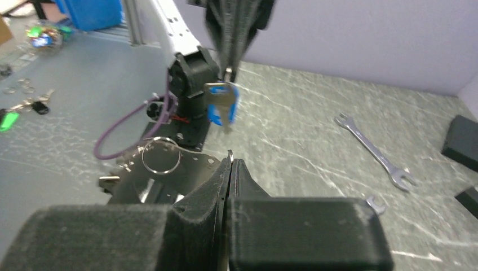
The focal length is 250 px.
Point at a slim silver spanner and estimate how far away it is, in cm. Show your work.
Location: (344, 121)
Edges: (337, 117), (402, 179)
Apparent span = √((402 − 337)² + (179 − 117)²) = 90 px
Real span ≈ 19.6 cm
Depth = focal length × real span / apparent span = 250 × 19.6 / 90 = 54.4 cm
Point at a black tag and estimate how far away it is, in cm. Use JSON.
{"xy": [39, 106], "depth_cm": 51.9}
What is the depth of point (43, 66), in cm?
62.3
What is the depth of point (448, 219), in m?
0.445
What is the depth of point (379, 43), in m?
0.679
